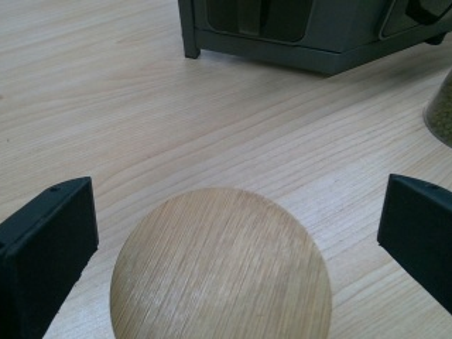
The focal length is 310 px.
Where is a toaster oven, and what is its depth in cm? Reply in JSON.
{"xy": [329, 36], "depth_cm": 22.7}
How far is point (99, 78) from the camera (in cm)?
28.3
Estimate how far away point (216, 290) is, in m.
0.094
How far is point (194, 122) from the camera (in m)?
0.236
